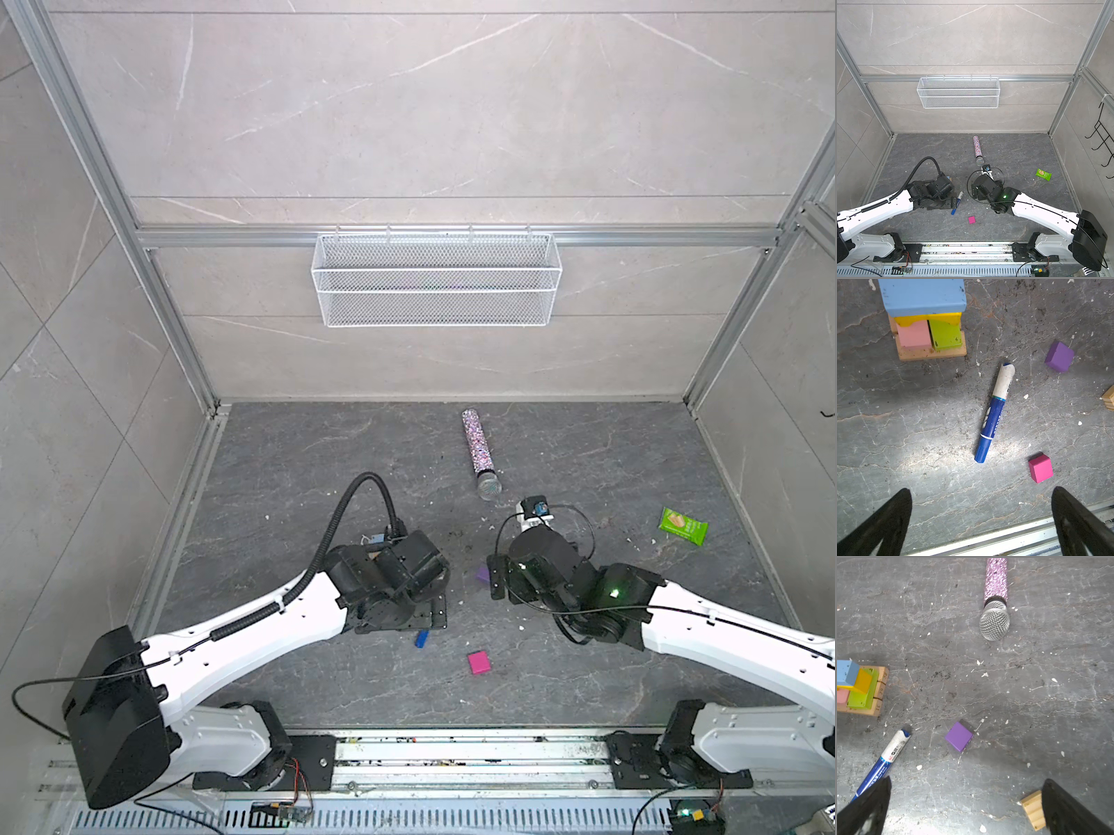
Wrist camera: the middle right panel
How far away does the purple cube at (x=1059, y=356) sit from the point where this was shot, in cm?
Approximately 20.9 cm.
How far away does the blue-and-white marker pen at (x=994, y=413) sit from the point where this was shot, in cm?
Approximately 20.0 cm.
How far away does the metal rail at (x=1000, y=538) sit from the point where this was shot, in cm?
Approximately 26.0 cm.
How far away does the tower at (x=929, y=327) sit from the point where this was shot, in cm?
Approximately 15.9 cm.
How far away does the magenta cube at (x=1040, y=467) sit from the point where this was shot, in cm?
Approximately 23.5 cm.
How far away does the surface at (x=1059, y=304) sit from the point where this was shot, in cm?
Approximately 21.2 cm.
